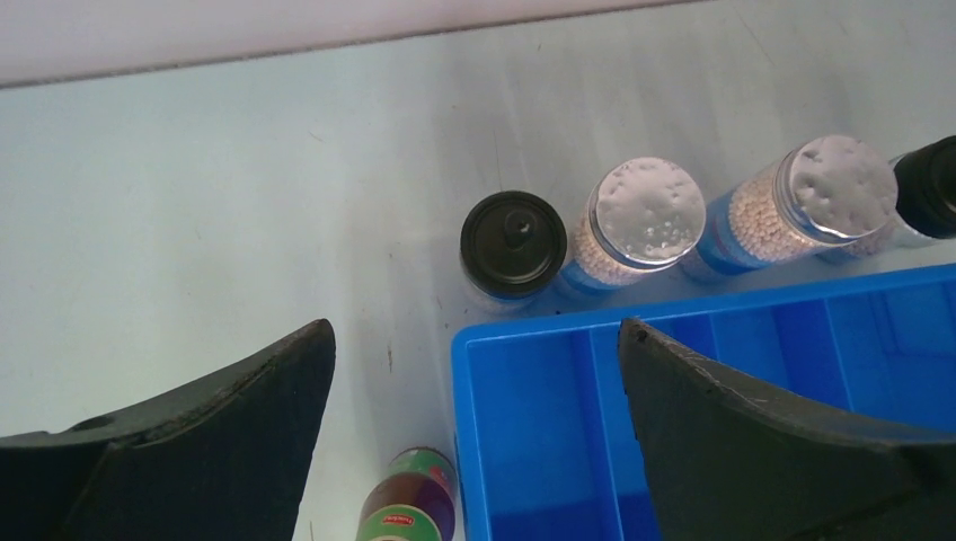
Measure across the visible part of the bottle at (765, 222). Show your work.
Real size ≈ 14.5 cm
Edge pixels: (682, 261), (888, 165)
Apparent size = sqrt((888 - 682)^2 + (261 - 165)^2) = 227 px
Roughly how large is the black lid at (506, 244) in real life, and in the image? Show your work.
Real size ≈ 6.1 cm
Edge pixels: (460, 244), (566, 244)
Apparent size = 566 - 460 = 106 px
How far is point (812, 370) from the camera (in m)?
0.346
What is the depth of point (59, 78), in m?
0.406
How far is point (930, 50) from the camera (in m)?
0.431
